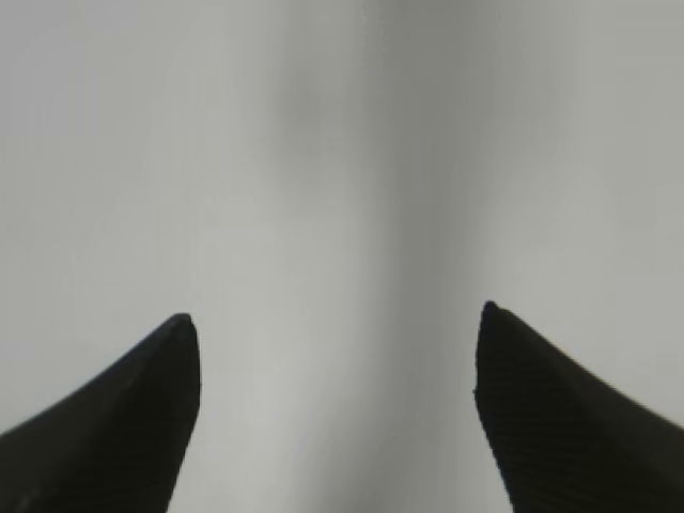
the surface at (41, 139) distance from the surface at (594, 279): 26.8 cm
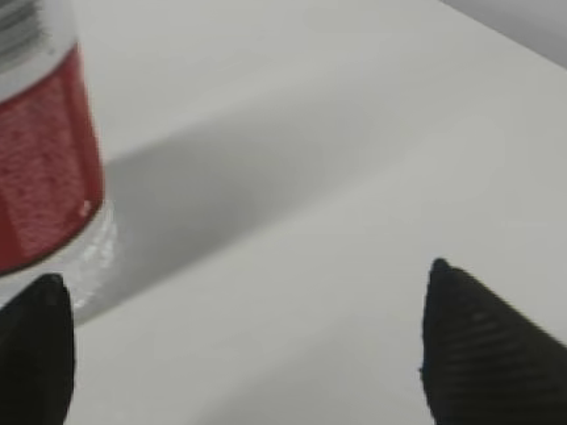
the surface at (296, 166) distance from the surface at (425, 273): 6.6 cm
